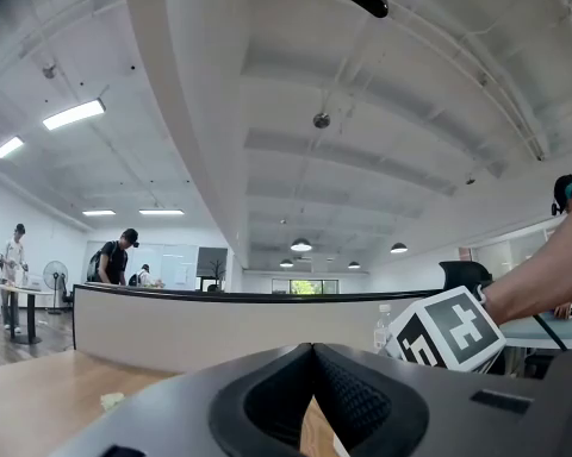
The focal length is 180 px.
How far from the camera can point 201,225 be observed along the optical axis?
5.415 metres

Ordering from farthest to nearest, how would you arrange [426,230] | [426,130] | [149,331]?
[426,230] > [426,130] > [149,331]

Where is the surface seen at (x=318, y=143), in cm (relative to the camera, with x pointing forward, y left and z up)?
(315.8, -56.0, 156.6)

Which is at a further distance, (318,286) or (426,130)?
(318,286)

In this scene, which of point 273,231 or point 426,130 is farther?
point 273,231

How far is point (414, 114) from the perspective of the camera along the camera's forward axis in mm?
2243

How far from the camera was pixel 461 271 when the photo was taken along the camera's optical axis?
590 millimetres

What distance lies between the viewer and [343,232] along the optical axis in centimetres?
586.3

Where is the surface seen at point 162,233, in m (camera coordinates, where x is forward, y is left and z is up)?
(5.155, 3.810, -0.066)

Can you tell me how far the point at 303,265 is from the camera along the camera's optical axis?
19.505 ft

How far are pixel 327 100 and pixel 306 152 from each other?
112.6cm

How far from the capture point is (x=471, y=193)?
3.282 metres

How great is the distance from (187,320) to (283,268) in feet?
17.924

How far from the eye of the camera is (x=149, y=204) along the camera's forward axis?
448.3 centimetres

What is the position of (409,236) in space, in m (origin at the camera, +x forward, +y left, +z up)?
(5.095, -4.020, -0.150)

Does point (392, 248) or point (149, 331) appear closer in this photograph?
point (149, 331)

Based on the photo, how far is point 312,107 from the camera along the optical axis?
2514 millimetres

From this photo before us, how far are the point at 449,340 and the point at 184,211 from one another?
578.4 cm

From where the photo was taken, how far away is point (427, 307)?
0.363 ft

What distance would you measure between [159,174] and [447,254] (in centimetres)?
762.1

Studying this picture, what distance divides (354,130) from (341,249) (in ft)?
13.756

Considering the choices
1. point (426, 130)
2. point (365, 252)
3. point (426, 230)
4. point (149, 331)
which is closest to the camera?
point (149, 331)

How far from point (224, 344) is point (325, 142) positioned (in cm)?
344.5
